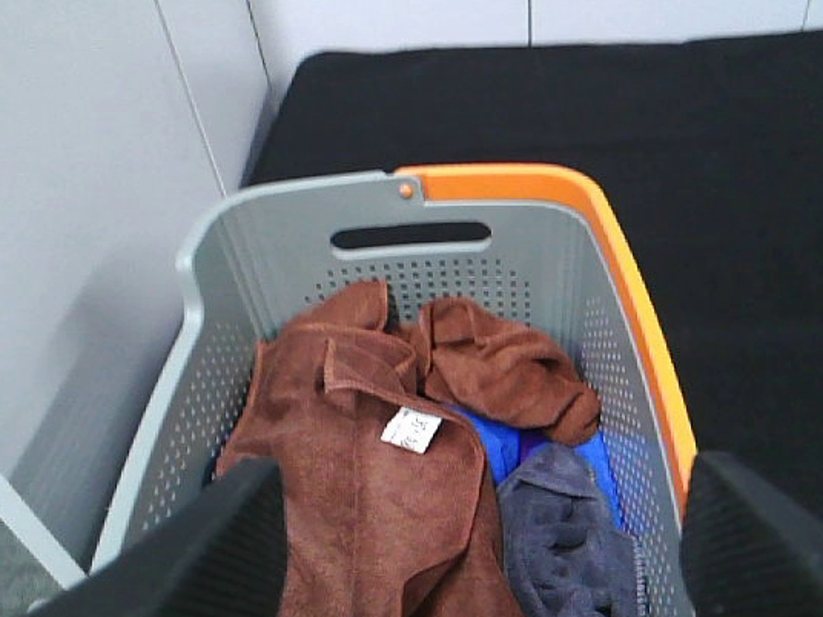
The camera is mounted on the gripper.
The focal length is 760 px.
- I need the grey-blue cloth at x=585, y=576 at the towel at x=375, y=514. Do I move it left or right in the picture? Format: JSON
- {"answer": "left"}
- From the grey-blue cloth at x=585, y=576, in which camera directions and by how much does the small white tag at x=410, y=427 lie? Left/right, up/down, forward/back please. I need it in cm. Positive means right and down and forward. Format: JSON
- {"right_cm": -9.9, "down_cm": -7.4, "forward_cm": 4.3}
- Which way in the image should the gripper move, vertically, to back off from the towel at x=375, y=514? Reply with up or down. Format: JSON
- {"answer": "up"}
